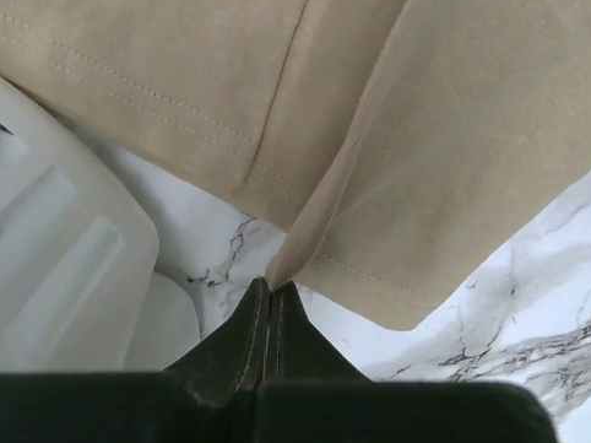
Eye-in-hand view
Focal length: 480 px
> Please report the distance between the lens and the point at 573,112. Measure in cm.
Approximately 13.1 cm.
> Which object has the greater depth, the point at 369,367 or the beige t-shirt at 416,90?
The point at 369,367.
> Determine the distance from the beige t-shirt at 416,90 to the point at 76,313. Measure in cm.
Approximately 12.0 cm.
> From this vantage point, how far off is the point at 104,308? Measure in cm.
Approximately 15.3 cm.
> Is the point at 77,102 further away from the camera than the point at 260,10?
Yep.
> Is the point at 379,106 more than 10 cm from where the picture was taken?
Yep.
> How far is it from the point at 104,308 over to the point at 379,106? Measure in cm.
Approximately 10.6 cm.
